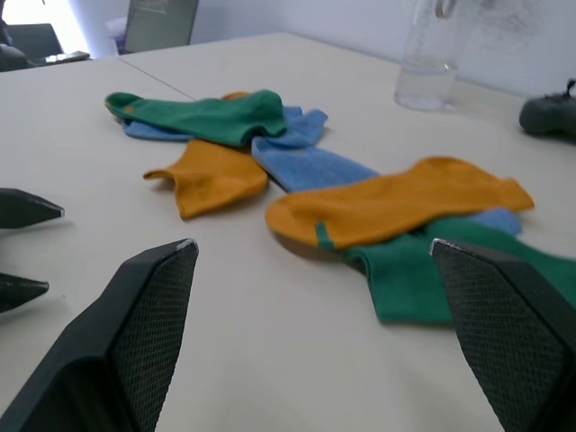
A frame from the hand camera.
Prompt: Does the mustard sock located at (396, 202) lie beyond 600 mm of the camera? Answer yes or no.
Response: No.

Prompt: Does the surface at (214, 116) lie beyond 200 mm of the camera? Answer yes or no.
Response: Yes.

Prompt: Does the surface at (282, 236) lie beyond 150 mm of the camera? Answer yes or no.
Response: Yes.

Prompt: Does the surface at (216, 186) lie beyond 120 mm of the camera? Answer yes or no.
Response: Yes.

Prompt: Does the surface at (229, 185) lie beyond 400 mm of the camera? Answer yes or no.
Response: No.

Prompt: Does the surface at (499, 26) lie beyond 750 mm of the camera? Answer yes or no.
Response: No.

